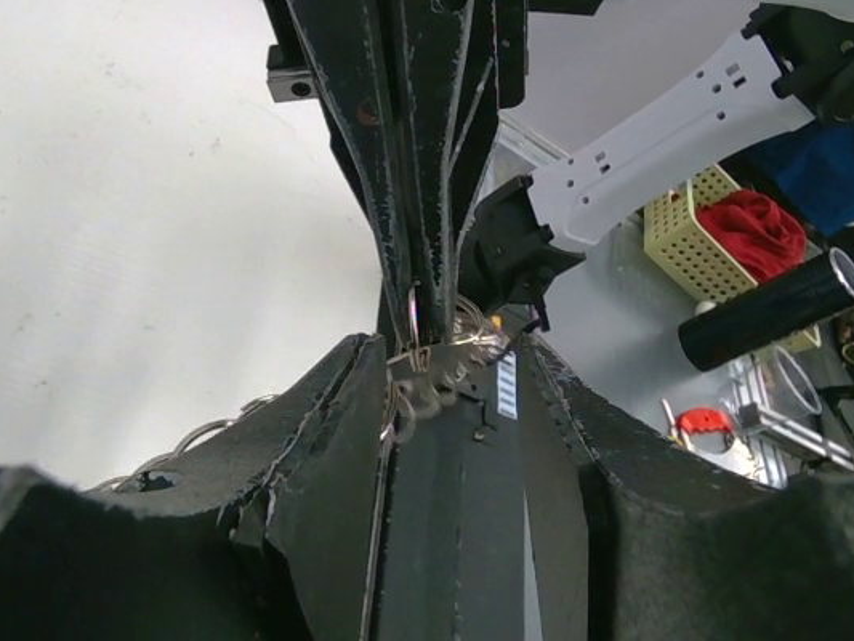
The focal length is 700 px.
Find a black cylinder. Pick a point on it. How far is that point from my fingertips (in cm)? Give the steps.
Where the fingertips would meet: pixel (448, 348), depth ~ 14.9 cm
Black cylinder: pixel (821, 289), depth ~ 75.9 cm
Forward = object depth - fingertip depth = 75.9 - 14.9 = 61.0 cm
Right of the fingertips ~ 40.2 cm
Down from the fingertips ~ 1.1 cm
Straight-line distance = sqrt(forward**2 + right**2 + down**2) = sqrt(61.0**2 + 40.2**2 + 1.1**2) = 73.1 cm
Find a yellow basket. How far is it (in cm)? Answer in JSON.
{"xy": [683, 249], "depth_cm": 89.1}
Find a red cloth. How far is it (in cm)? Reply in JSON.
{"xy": [758, 233], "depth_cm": 98.9}
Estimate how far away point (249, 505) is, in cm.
6.1
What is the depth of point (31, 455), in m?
0.38
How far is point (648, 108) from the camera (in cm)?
47.3
